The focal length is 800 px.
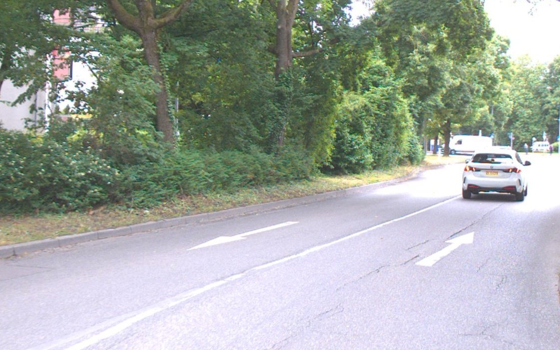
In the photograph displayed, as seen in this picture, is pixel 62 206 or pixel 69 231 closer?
pixel 69 231

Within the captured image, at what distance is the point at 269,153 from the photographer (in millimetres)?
22298

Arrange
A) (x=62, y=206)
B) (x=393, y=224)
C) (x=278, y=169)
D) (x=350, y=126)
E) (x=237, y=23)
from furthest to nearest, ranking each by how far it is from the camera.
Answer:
1. (x=350, y=126)
2. (x=278, y=169)
3. (x=237, y=23)
4. (x=393, y=224)
5. (x=62, y=206)

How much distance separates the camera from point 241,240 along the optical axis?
1294 centimetres

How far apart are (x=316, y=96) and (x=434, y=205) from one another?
6.38 metres

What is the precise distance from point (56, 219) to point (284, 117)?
464 inches

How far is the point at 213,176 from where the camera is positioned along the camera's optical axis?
1887 centimetres

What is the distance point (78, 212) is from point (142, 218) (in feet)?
3.76

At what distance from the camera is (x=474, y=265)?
10.6 meters

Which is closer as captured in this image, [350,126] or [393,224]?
[393,224]

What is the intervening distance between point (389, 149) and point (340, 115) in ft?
22.9

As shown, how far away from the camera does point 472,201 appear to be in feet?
73.9

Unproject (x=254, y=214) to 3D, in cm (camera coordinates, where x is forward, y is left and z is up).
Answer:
(1791, 57, -83)

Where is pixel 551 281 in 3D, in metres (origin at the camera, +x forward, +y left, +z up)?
(9.38, -3.13, -1.17)

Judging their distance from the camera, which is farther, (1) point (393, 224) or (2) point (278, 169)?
(2) point (278, 169)

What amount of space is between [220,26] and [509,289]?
12695mm

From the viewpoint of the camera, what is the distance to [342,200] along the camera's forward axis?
22459mm

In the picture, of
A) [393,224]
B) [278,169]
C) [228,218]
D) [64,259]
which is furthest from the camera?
[278,169]

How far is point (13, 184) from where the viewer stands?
1349cm

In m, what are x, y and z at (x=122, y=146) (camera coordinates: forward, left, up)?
(15.38, 3.02, 0.52)

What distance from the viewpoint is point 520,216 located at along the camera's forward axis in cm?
1818

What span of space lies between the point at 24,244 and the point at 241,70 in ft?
45.6

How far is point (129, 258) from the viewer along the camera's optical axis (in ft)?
36.0
